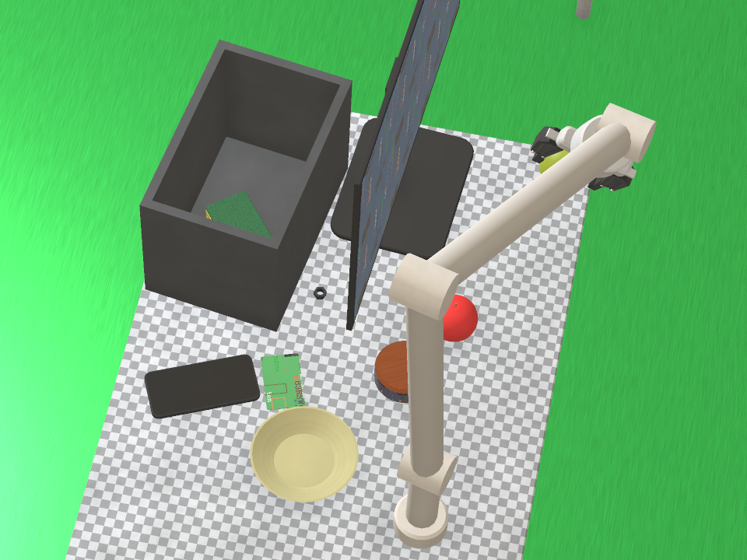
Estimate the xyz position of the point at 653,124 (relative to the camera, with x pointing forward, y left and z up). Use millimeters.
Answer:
(3253, -343, 191)

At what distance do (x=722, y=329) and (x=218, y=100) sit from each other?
1378mm

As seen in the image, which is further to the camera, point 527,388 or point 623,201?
point 623,201

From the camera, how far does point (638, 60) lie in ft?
16.846

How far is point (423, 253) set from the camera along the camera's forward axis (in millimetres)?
3823

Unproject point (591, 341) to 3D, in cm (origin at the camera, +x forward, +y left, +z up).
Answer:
(480.0, -39.5, -11.1)

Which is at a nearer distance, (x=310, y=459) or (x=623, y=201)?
(x=310, y=459)

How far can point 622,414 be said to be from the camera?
4.722m

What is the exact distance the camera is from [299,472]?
3636mm

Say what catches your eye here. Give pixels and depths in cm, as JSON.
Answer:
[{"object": "monitor", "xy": [403, 162], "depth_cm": 377.1}, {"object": "card", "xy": [282, 381], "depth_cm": 371.4}]

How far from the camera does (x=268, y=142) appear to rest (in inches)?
153.54

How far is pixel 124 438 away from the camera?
3659mm

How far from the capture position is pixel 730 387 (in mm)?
4759

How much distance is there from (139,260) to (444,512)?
1.422 metres

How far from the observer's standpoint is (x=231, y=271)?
3.661 metres

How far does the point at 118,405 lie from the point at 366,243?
0.422m

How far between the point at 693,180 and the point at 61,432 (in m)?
1.283

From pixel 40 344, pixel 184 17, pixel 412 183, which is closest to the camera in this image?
pixel 412 183
